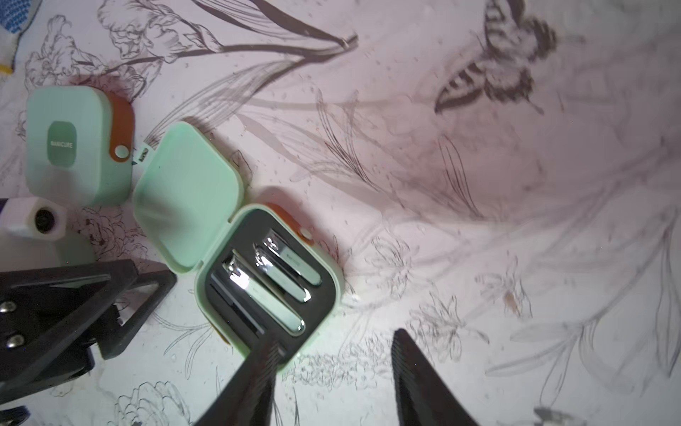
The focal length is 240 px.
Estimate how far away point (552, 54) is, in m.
0.156
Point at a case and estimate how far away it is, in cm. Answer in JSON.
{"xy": [190, 212], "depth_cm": 23.0}
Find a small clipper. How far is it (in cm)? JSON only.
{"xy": [273, 241], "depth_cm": 19.8}
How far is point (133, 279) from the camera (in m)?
0.177
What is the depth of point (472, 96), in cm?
16.8
